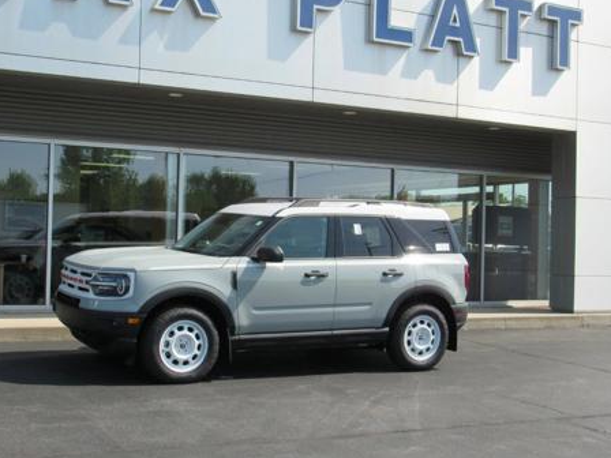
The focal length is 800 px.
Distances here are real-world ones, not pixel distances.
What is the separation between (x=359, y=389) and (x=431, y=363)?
151 cm

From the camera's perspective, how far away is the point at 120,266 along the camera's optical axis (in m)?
7.83

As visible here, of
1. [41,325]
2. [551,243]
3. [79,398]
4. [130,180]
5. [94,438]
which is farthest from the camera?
[551,243]

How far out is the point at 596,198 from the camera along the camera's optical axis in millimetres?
15478

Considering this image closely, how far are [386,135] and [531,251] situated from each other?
428 centimetres

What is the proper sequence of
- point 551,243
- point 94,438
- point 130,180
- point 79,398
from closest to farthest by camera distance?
point 94,438 → point 79,398 → point 130,180 → point 551,243

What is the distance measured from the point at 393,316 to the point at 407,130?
6890mm

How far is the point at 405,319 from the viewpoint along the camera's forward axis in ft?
30.5

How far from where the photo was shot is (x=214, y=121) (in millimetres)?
13524

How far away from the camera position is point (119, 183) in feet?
42.5

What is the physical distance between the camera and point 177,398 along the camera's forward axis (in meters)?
7.38

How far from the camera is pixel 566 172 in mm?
15525

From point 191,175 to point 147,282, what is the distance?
587 cm

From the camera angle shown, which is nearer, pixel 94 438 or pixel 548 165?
pixel 94 438

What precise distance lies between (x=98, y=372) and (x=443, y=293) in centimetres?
408

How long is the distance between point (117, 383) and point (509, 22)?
389 inches

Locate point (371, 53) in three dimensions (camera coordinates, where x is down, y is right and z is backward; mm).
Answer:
(-2851, 1070, -13055)

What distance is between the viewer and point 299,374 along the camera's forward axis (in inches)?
354

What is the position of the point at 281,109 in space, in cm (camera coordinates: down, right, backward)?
(-208, -42, -1390)

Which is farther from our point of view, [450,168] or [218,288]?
[450,168]

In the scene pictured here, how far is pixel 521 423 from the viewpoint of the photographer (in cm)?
726

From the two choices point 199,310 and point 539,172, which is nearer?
point 199,310

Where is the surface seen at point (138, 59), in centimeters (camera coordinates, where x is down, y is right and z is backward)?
(-243, -239, -1127)
